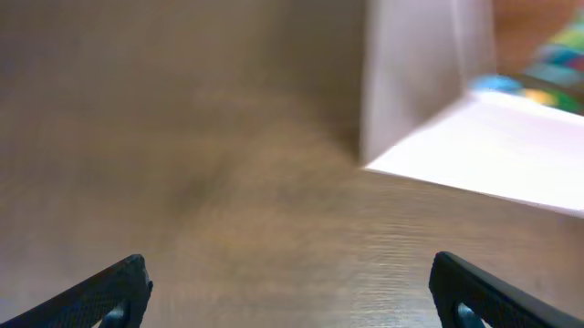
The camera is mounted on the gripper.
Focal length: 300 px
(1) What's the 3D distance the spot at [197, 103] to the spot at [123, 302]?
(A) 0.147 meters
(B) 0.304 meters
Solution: (A)
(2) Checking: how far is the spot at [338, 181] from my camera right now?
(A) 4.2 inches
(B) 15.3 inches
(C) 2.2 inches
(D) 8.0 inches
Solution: (D)
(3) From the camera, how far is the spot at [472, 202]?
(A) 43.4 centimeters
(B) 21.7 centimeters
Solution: (B)
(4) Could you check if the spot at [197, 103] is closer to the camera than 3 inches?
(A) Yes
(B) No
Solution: (B)
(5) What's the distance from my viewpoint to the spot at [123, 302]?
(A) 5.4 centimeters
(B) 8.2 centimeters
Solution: (B)
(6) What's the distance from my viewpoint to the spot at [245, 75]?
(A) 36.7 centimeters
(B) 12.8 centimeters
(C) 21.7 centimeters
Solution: (C)
